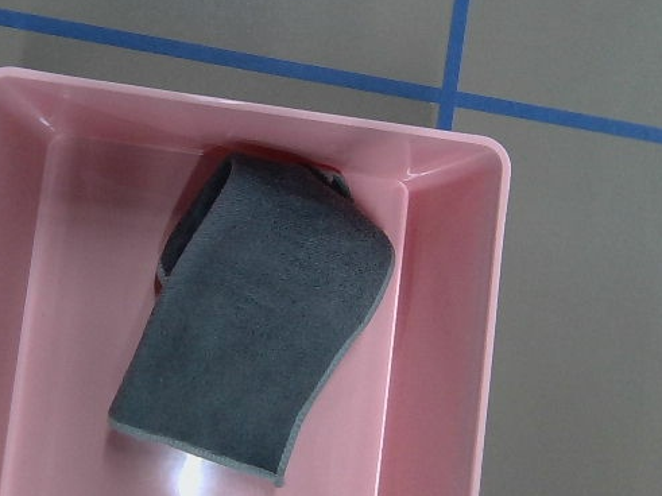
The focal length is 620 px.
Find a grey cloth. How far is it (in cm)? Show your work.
Pixel: (275, 270)
Edge pixels: (210, 458), (309, 167)
Size in pixels = √((309 - 210)² + (458 - 167)²) = 307 px
True size ≈ 17.3 cm
Distance from the camera = focal length · true size / size in pixels = 620 · 17.3 / 307 = 34.9 cm
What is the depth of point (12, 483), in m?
0.361
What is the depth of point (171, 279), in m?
0.338
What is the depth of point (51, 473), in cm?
36.4
